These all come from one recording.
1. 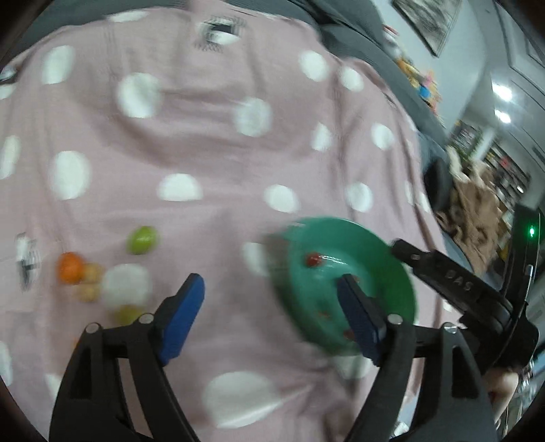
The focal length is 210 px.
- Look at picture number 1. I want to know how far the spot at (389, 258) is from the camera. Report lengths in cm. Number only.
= 29.9
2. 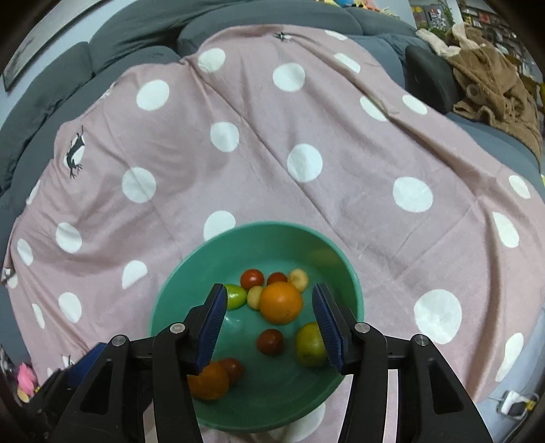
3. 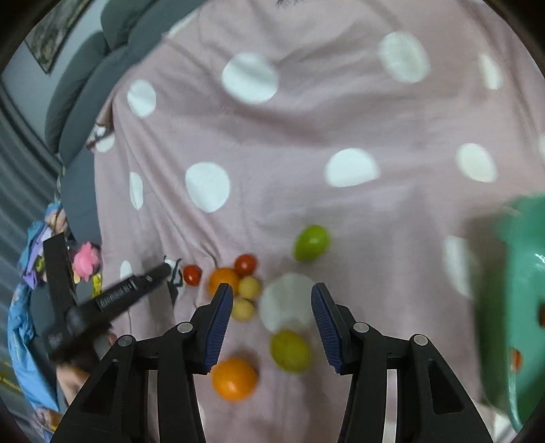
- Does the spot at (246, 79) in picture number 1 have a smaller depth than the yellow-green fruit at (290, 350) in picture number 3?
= No.
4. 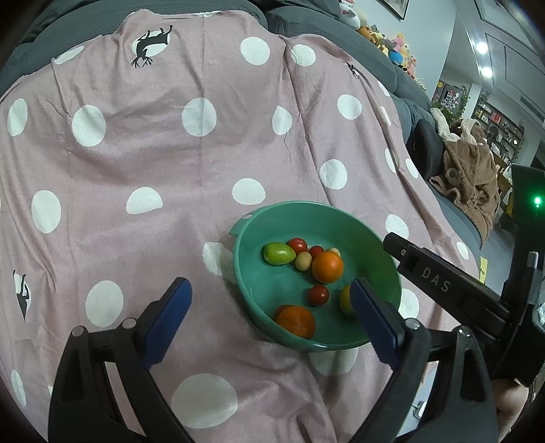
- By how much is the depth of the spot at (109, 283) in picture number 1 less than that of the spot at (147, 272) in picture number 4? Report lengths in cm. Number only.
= 5.3
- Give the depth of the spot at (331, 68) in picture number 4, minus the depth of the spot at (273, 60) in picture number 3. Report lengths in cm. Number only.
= 22.5
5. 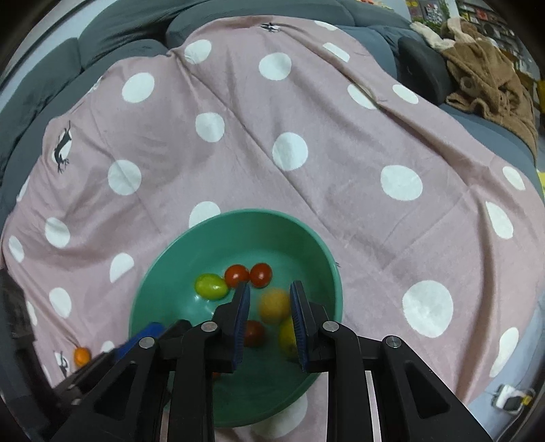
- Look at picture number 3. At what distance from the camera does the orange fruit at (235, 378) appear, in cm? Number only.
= 15.6
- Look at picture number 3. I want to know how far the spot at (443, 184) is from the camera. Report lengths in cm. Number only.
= 19.3
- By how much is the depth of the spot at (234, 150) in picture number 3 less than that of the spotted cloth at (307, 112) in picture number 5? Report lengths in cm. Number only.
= 4.8
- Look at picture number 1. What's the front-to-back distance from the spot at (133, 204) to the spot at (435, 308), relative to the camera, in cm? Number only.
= 8.9
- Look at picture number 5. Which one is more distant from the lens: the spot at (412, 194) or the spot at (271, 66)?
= spot at (271, 66)
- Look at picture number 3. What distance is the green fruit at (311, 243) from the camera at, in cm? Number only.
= 21.6
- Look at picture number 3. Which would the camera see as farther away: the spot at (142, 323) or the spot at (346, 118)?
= spot at (142, 323)
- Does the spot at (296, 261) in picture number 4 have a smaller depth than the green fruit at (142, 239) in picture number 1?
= No.
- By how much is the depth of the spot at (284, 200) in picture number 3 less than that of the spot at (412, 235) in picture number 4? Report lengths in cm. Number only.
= 15.0
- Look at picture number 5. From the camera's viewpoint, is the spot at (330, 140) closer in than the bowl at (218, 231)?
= No.
